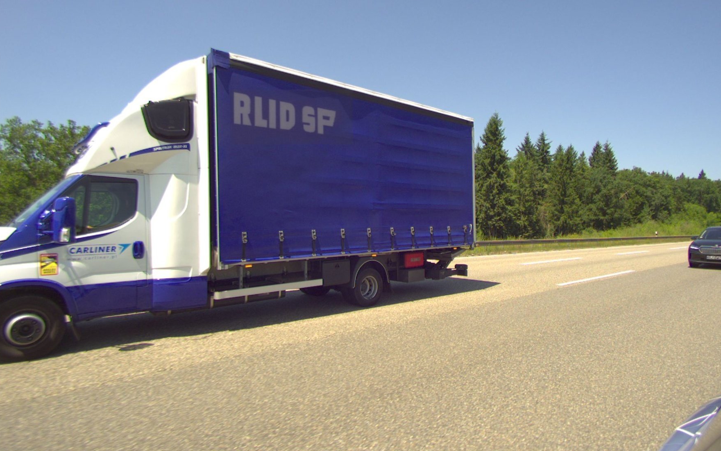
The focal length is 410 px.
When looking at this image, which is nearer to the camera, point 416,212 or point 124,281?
point 124,281

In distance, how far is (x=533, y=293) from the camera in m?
9.34

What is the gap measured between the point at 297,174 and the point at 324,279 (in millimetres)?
1763

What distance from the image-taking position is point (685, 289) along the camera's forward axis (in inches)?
390

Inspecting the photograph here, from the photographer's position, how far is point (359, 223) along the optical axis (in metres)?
7.38

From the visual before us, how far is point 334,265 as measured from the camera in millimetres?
7518

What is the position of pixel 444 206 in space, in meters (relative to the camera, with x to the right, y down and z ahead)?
(1.85, -0.40, 8.97)

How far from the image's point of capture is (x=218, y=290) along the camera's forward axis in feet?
19.2

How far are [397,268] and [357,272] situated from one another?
178cm

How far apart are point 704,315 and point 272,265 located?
24.3 feet

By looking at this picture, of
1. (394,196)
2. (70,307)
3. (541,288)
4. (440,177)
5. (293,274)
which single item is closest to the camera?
(70,307)

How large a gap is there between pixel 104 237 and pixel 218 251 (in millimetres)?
1402

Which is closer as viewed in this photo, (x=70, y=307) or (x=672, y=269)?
(x=70, y=307)

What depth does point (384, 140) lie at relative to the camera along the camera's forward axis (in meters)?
7.81

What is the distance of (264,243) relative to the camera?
6.13 meters

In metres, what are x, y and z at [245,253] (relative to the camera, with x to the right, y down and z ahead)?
(-1.73, 0.40, 6.15)

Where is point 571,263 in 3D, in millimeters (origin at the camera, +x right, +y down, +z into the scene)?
(9078, 1557, 17438)

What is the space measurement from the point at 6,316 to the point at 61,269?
30.6 inches

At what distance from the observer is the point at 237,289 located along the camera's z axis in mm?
6012

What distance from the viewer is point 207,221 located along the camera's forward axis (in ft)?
19.2

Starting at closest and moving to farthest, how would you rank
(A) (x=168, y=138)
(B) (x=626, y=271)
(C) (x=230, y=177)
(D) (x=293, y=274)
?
(A) (x=168, y=138) → (C) (x=230, y=177) → (D) (x=293, y=274) → (B) (x=626, y=271)

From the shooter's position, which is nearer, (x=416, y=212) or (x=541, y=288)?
(x=416, y=212)

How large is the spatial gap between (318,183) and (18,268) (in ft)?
13.2
